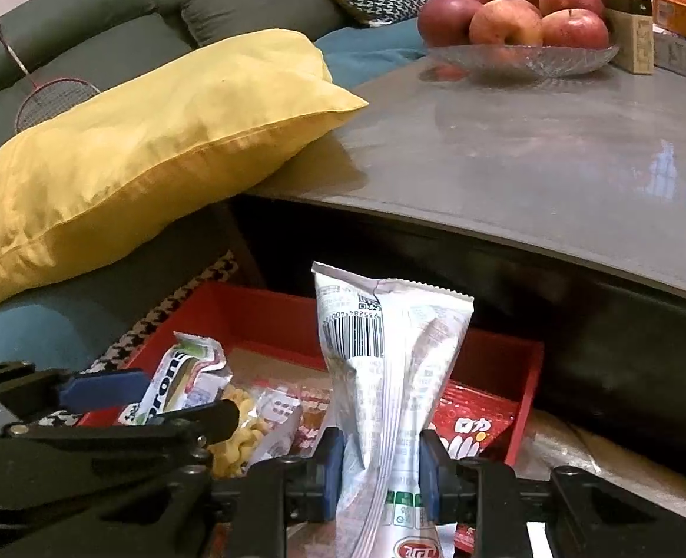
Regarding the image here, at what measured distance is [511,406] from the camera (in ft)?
0.79

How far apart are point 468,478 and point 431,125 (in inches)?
12.33

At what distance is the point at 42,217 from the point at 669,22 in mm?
720

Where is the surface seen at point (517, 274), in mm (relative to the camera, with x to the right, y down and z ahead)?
(93, -4, 223)

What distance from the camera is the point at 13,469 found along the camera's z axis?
86 millimetres

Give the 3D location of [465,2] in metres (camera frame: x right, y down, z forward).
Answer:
(0.131, -0.324, 0.418)

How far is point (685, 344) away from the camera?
163 mm

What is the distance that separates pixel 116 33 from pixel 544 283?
1.14 meters

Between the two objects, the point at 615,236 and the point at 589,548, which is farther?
the point at 615,236

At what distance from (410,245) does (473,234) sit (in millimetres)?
57

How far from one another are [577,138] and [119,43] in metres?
1.06

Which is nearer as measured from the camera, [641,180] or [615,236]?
[615,236]

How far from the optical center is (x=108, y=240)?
29.8cm

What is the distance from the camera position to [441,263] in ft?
0.85

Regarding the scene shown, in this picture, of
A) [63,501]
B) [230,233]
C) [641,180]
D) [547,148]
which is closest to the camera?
[63,501]

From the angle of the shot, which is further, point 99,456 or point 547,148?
point 547,148

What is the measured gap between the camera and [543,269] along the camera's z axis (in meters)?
0.21

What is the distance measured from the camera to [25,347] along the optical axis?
11.72 inches

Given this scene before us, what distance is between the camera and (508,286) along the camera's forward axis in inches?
9.17

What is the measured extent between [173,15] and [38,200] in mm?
1049

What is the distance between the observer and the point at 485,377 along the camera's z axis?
0.29m

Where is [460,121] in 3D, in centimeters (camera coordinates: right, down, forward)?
(9.5, -13.4, 34.2)

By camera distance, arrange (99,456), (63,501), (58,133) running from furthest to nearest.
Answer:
(58,133) > (99,456) > (63,501)
